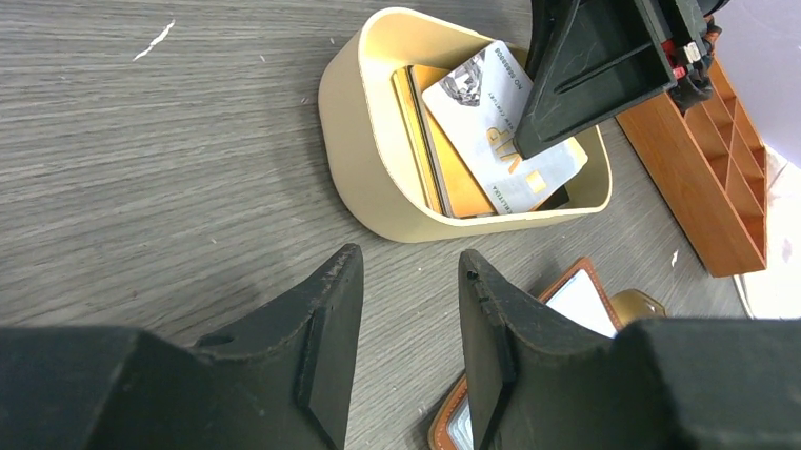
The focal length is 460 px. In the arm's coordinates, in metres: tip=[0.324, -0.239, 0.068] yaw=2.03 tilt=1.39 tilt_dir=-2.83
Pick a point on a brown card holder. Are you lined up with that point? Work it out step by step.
Brown card holder: at (440, 423)
Going straight down, the gripper lands at: (328, 291)
Gap right in the image: about 0.057 m
Gap up in the image: about -0.048 m
Image right, in the arm's axes = (cos(yaw), sin(yaw)) = (cos(2.03), sin(2.03)) = (-0.443, 0.896)
Image up, in the arm's axes = (-sin(yaw), cos(yaw)) = (-0.896, -0.443)
Move = gap right * image right + gap up * image up = 0.057 * (-0.443, 0.896) + (-0.048) * (-0.896, -0.443) = (0.018, 0.072) m
Goal = tip + move = (0.324, -0.239) + (0.018, 0.072) = (0.342, -0.167) m
Distance to move = sqrt(0.018^2 + 0.072^2) = 0.074 m
Lined up (within 0.02 m)? 0.074 >= 0.02, so no
